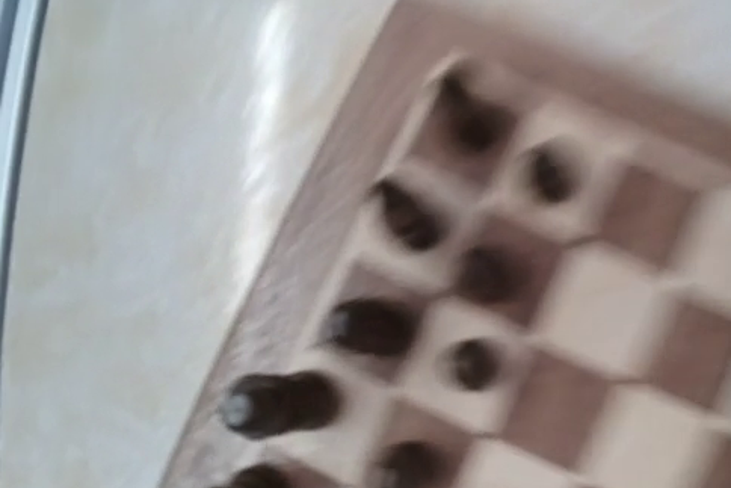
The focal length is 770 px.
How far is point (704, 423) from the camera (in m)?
0.210
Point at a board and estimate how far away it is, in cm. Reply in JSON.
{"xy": [722, 404], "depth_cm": 21.0}
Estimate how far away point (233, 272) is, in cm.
25.3
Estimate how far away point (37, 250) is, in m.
0.261
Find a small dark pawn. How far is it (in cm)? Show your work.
Location: (408, 466)
Opposite edges: (373, 469), (438, 469)
Size in pixels = 438 - 373 = 65 px
Physical size ≈ 1.9 cm
Depth = focal length × physical size / size in pixels = 770 × 1.9 / 65 = 22.5 cm
